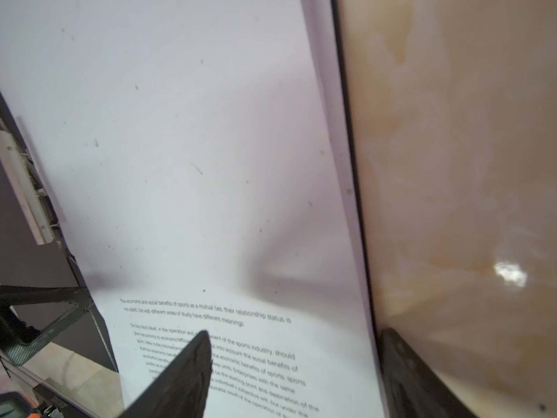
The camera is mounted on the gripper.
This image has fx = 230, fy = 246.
depth difference (the point at x=136, y=225 farther than the point at x=353, y=397) - 3 cm
larger camera distance the point at x=240, y=398 or the point at x=368, y=35 - The point at x=240, y=398
the point at x=42, y=163 distance from viewpoint - 17 cm
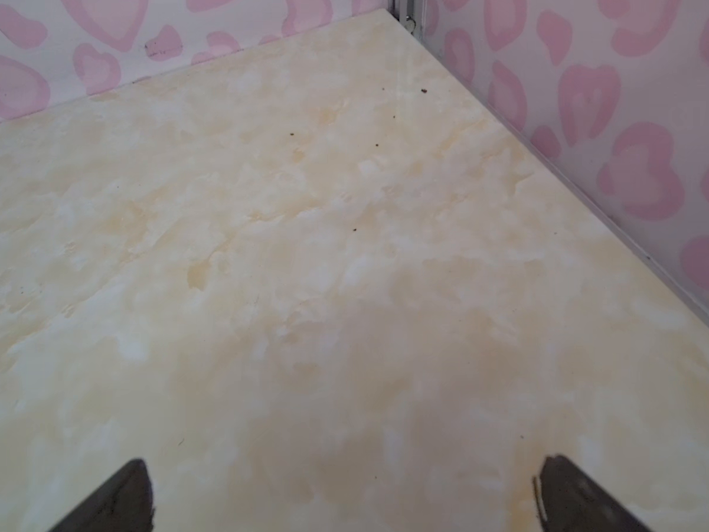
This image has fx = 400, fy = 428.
depth difference (the point at x=179, y=52 farther than the point at x=529, y=239) - 16 cm
larger camera distance the point at x=152, y=162 or the point at x=697, y=515 - The point at x=152, y=162
the point at x=45, y=103 distance from viewpoint - 38 cm
